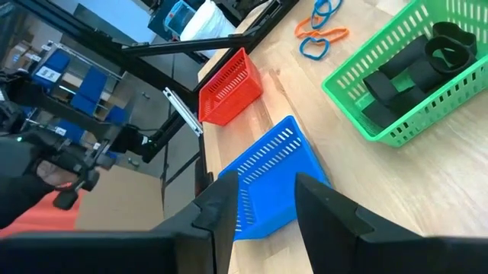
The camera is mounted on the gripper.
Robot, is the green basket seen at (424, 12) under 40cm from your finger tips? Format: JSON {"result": true}
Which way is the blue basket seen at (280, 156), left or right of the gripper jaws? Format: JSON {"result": "right"}
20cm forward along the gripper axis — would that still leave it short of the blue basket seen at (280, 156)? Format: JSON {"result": true}
